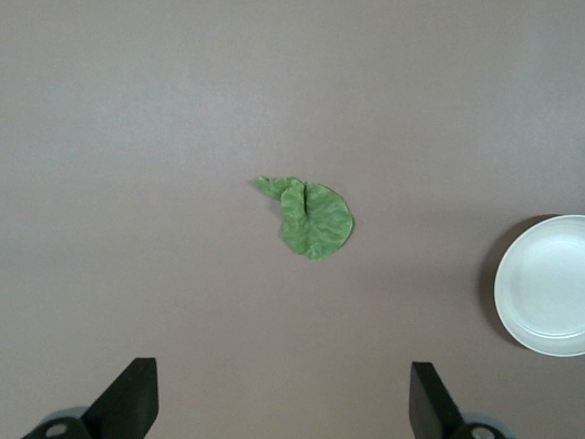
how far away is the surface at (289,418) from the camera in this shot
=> Roughly 64.7 centimeters from the viewpoint.
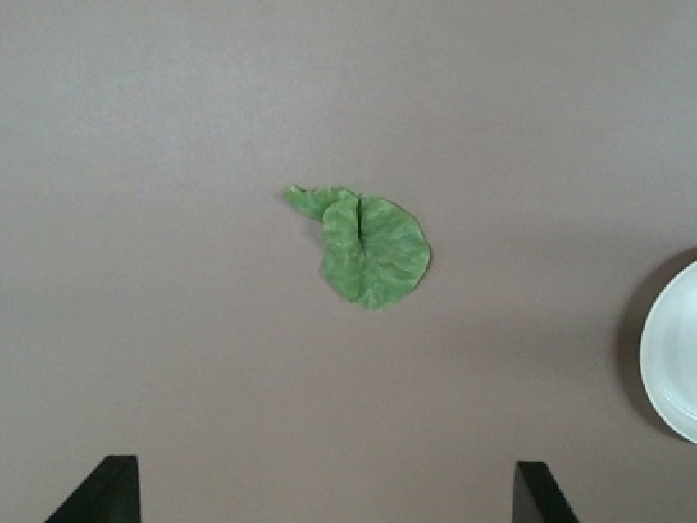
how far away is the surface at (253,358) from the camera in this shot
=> Roughly 63.0 centimeters from the viewpoint.
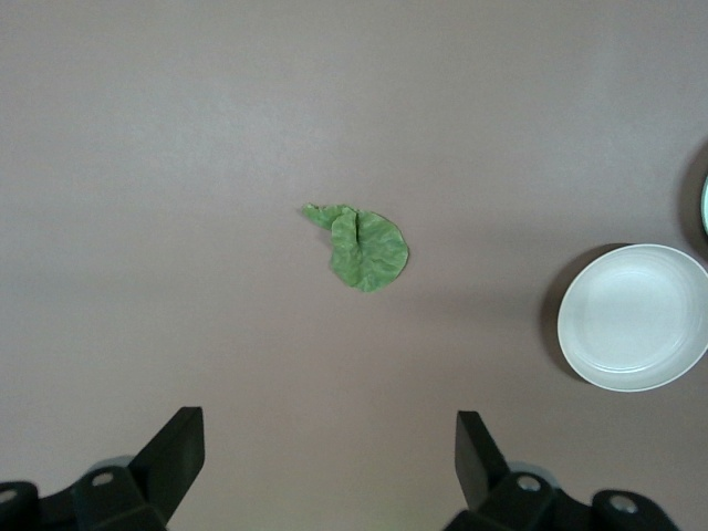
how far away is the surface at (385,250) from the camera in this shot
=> Roughly 55.6 centimeters from the viewpoint.
